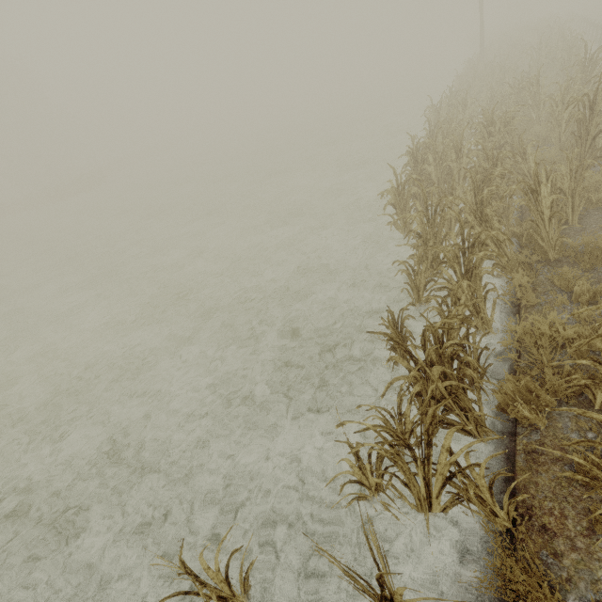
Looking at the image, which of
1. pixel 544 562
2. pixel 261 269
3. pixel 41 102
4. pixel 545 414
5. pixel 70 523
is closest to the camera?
pixel 544 562

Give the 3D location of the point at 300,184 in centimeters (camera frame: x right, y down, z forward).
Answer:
(-2, -575, 1491)

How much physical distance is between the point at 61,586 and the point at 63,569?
7.5 inches

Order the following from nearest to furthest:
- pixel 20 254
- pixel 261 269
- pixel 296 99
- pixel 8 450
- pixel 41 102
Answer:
pixel 8 450, pixel 261 269, pixel 20 254, pixel 41 102, pixel 296 99

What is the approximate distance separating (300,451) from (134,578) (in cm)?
234

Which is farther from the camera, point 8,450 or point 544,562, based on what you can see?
point 8,450

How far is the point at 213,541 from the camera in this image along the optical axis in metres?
3.55

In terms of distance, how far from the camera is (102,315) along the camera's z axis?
31.4 feet

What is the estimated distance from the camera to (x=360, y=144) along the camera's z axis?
1805cm

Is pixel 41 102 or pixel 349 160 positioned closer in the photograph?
pixel 349 160

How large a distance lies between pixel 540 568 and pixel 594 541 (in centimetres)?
51

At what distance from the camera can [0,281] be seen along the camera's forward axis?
16.7 meters

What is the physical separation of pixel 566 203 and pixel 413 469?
5.62 m

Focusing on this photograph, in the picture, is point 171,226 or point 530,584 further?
point 171,226

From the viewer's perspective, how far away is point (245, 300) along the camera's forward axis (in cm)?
771

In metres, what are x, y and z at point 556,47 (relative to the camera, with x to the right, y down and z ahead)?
(11.43, -11.34, 13.47)

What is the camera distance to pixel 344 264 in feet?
25.0

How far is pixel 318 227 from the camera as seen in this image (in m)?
10.1

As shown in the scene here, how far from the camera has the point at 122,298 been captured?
10.2 meters

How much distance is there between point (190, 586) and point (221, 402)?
7.83 feet

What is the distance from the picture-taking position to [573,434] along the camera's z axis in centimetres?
295
